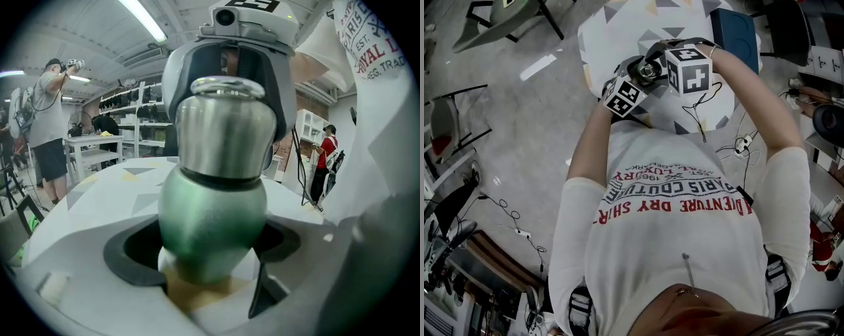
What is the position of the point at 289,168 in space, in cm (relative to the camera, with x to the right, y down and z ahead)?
(201.8, 6.4, 200.3)

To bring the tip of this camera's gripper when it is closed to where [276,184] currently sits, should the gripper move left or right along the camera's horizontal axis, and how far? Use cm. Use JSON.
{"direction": "right", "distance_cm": 24.6}

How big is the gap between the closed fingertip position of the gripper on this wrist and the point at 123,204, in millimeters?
158

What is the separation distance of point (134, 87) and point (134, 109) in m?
0.678

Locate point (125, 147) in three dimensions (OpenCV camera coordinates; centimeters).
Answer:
(-204.9, -48.3, 205.6)

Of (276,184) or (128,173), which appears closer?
(128,173)

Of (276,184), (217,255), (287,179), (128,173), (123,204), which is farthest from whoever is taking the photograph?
(287,179)

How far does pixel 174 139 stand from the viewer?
1605 millimetres

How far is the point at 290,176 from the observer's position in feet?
6.131

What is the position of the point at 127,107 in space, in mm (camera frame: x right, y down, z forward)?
(-1878, -1392, 1757)

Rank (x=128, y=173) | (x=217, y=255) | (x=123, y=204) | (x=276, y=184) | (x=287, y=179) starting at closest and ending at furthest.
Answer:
1. (x=217, y=255)
2. (x=123, y=204)
3. (x=128, y=173)
4. (x=276, y=184)
5. (x=287, y=179)

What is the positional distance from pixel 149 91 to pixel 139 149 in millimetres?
1357

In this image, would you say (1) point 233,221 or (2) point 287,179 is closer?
(1) point 233,221

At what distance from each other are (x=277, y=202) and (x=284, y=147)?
2.556 meters

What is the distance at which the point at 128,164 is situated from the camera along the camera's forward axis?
0.302m

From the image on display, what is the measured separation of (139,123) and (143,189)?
2.353 m

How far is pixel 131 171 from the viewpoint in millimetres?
254

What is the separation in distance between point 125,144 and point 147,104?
1156 millimetres

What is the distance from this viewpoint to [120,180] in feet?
0.658

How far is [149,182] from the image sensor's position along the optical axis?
22.2 cm

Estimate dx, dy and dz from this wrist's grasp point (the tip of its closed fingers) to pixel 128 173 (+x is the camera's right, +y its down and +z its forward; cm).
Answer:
(-23.6, -3.0, 13.2)

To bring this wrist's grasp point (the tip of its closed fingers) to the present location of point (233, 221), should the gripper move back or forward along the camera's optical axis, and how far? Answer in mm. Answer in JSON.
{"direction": "back", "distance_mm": 50}

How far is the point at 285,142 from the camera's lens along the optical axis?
77.82 inches

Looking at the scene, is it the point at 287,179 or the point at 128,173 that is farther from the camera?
the point at 287,179

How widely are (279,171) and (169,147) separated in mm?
2558

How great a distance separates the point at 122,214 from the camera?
0.117 m

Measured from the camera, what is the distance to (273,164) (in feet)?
5.612
